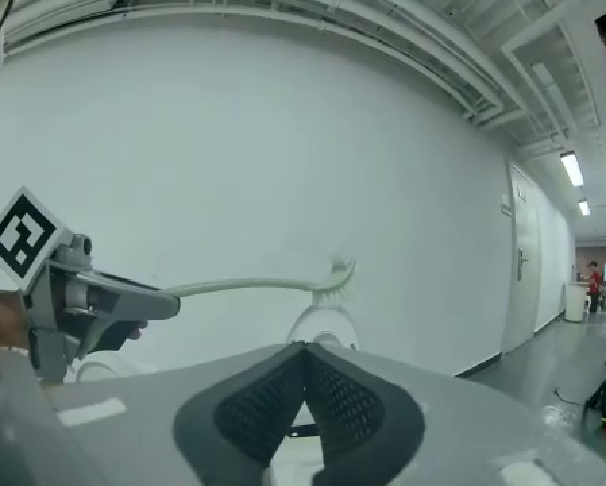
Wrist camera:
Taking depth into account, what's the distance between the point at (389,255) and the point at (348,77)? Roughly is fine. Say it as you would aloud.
One hundred seven centimetres
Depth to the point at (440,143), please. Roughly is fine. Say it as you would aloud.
One hundred eighteen centimetres
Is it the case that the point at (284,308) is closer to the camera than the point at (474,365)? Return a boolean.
True
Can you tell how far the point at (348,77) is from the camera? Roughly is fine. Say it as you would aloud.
One hundred two centimetres
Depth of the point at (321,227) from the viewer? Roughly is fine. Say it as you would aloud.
Ninety centimetres
